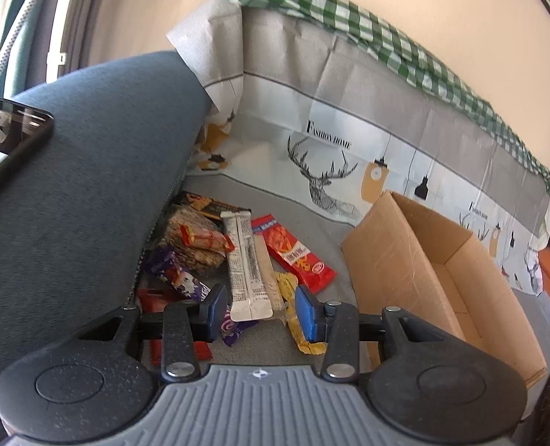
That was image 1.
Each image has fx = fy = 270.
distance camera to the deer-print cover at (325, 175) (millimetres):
629
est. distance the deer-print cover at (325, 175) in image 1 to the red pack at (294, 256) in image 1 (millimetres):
308
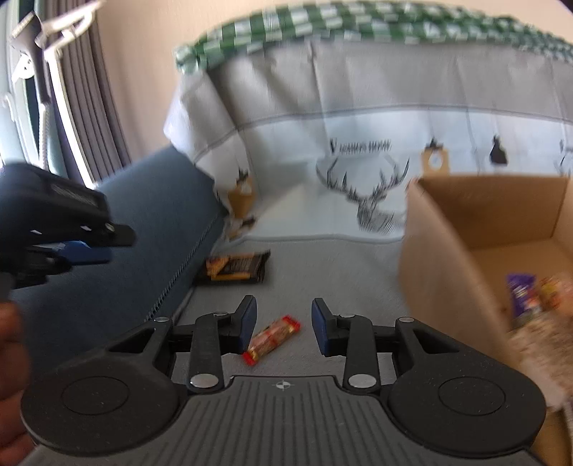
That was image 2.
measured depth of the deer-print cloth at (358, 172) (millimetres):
510
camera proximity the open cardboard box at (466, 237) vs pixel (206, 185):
open cardboard box at (466, 237)
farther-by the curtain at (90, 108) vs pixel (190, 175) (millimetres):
206
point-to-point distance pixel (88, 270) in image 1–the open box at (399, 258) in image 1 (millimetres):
326
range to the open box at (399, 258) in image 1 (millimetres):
319
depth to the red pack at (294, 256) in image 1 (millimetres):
381
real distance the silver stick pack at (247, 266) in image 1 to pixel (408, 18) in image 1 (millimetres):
838
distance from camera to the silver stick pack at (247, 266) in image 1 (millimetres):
292
